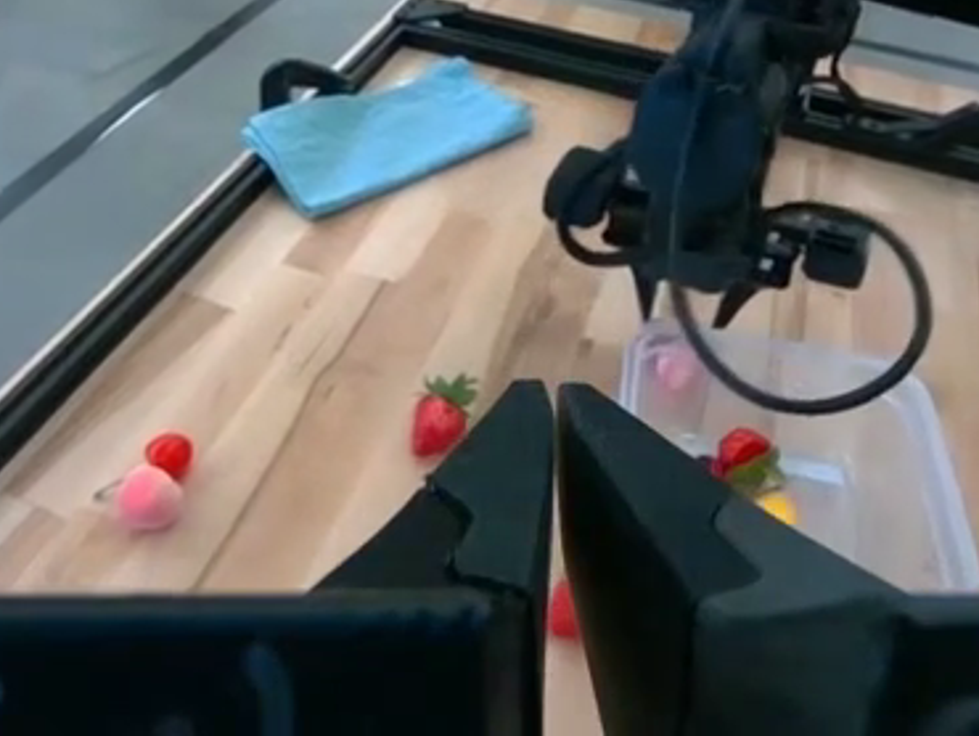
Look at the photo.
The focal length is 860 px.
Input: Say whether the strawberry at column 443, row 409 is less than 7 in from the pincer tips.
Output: No.
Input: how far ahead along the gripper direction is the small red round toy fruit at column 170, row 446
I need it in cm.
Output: Approximately 27.0 cm.
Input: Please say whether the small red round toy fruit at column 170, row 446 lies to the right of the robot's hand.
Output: No.
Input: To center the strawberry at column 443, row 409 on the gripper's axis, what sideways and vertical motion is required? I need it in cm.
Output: 2.9 cm to the left, 17.3 cm down.
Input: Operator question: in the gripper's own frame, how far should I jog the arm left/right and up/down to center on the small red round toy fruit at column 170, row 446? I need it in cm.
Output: 16.3 cm to the left, 17.3 cm down.
